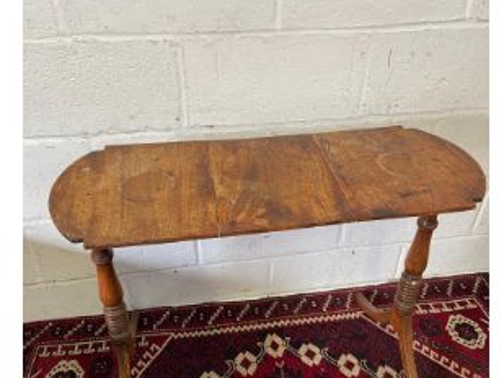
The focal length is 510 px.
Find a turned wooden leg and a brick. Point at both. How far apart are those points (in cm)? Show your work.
Turned wooden leg: pixel (119, 346), depth ≈ 119.3 cm
Brick: pixel (273, 79), depth ≈ 120.2 cm
Offset in the image plane ≈ 72.3 cm
Depth offset = 120.2 - 119.3 = 0.9 cm
Distance = sqrt(offset in the image plane^2 + depth offset^2) = sqrt(72.3^2 + 0.9^2) = 72.3 cm
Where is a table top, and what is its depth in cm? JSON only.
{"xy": [258, 186], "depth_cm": 98.2}
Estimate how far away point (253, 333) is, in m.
1.505
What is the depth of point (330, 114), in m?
1.271
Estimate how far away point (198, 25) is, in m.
1.115
